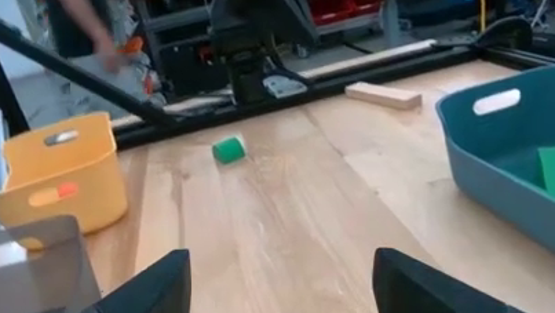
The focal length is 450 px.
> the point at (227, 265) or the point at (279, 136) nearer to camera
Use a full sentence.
Weighing the point at (227, 265) against the point at (279, 136) for camera distance, the nearer is the point at (227, 265).
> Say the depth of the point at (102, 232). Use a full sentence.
In camera coordinates, the point at (102, 232) has a depth of 45.0 centimetres.
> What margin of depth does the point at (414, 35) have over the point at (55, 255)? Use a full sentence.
The distance from the camera to the point at (414, 35) exceeds that to the point at (55, 255) by 278.3 centimetres.
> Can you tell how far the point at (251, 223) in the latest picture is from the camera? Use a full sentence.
The z-distance from the camera to the point at (251, 223) in the latest picture is 41.5 centimetres.
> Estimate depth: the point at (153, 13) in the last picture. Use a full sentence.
Looking through the camera, the point at (153, 13) in the last picture is about 346.7 centimetres away.
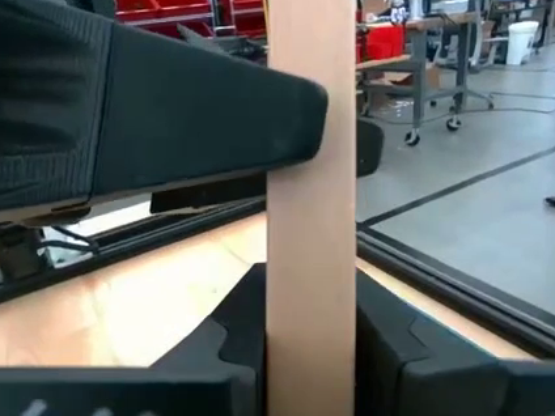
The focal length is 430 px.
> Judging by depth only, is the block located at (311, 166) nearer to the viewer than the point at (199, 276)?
yes
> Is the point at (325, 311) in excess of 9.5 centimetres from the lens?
no
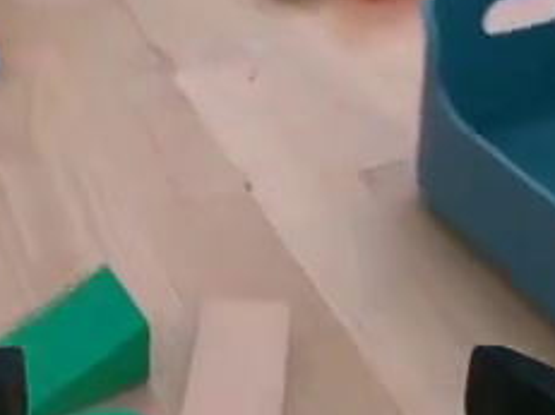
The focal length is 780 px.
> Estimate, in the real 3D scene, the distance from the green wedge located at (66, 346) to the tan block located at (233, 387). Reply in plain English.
Straight-line distance, the green wedge located at (66, 346) to the tan block located at (233, 387): 5.1 centimetres.
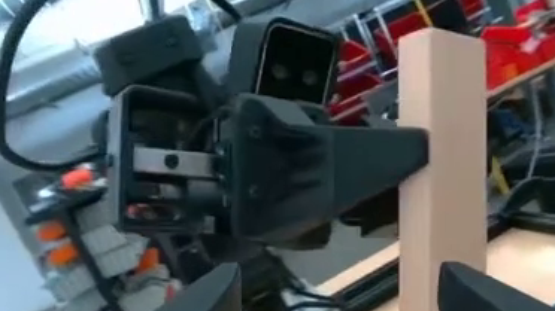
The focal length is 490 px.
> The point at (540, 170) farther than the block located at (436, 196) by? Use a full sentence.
Seen from the camera, the point at (540, 170) lies further off than the block located at (436, 196) by about 268.2 centimetres.
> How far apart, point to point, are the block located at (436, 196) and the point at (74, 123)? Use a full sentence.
As the crow flies, the block located at (436, 196) to the point at (74, 123) is 516.9 centimetres.
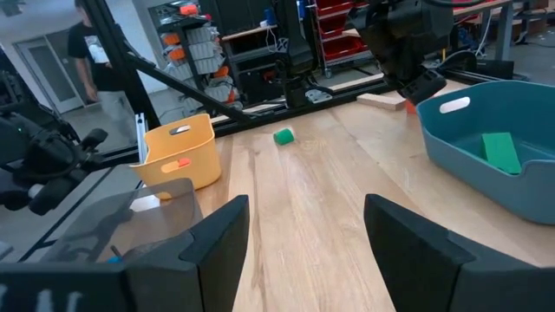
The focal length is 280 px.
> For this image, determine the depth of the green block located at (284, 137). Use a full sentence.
Relative to the camera, the green block located at (284, 137) sits at a depth of 55.5 centimetres.
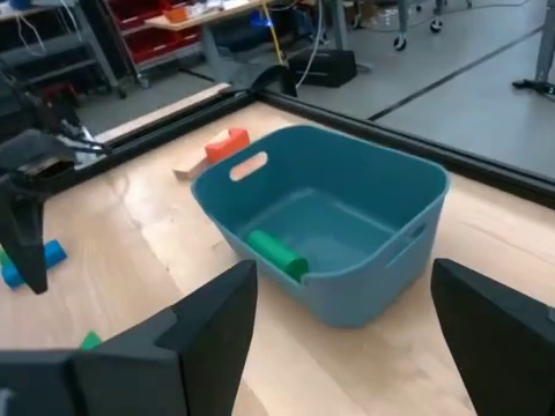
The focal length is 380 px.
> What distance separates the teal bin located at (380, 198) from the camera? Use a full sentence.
The camera is separated from the teal bin located at (380, 198) by 34.2 centimetres.
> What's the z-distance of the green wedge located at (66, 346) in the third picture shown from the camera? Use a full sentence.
Along the camera's viewing axis, the green wedge located at (66, 346) in the third picture shown is 22.1 centimetres out.
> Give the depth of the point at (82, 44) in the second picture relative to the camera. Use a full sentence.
The distance from the camera to the point at (82, 44) in the second picture is 6.4 centimetres.
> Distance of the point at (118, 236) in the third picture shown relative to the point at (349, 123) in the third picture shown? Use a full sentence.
From the point at (349, 123) in the third picture shown to the point at (118, 236) in the third picture shown it is 12.5 centimetres.
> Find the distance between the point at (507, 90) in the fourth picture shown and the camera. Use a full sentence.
Measured from the camera, the point at (507, 90) in the fourth picture shown is 263.2 centimetres away.
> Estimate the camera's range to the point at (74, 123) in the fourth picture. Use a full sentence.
From the lens, the point at (74, 123) in the fourth picture is about 487.8 centimetres away.
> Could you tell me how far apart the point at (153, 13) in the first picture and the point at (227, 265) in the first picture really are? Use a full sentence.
As the crow flies, the point at (153, 13) in the first picture to the point at (227, 265) in the first picture is 345.5 centimetres.
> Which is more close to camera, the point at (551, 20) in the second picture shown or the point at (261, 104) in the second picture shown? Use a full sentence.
Out of the point at (551, 20) in the second picture shown and the point at (261, 104) in the second picture shown, closest to the camera is the point at (261, 104) in the second picture shown.
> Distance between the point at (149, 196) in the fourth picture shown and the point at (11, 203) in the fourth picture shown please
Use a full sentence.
In the real scene, the point at (149, 196) in the fourth picture shown and the point at (11, 203) in the fourth picture shown are separated by 546.5 centimetres, point to point.
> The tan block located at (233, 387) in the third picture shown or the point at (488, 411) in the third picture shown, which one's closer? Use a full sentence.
Comparing the point at (488, 411) in the third picture shown with the tan block located at (233, 387) in the third picture shown, the nearer to the camera is the point at (488, 411) in the third picture shown.
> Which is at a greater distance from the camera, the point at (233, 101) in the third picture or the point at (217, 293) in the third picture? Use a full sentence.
Of the point at (233, 101) in the third picture and the point at (217, 293) in the third picture, the more distant from the viewpoint is the point at (233, 101) in the third picture.
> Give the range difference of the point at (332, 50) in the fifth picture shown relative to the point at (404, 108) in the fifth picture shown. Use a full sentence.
Subtracting the depth of the point at (404, 108) in the fifth picture shown from that of the point at (332, 50) in the fifth picture shown gives 336.3 centimetres.
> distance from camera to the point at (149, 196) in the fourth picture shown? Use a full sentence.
From the look of it, the point at (149, 196) in the fourth picture shown is 19.5 centimetres from the camera.
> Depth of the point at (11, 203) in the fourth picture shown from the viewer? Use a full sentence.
The point at (11, 203) in the fourth picture shown appears at a camera distance of 494.2 centimetres.
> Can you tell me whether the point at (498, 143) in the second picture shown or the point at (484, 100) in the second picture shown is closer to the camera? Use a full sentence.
The point at (498, 143) in the second picture shown and the point at (484, 100) in the second picture shown differ in depth, and the closer of them is the point at (498, 143) in the second picture shown.
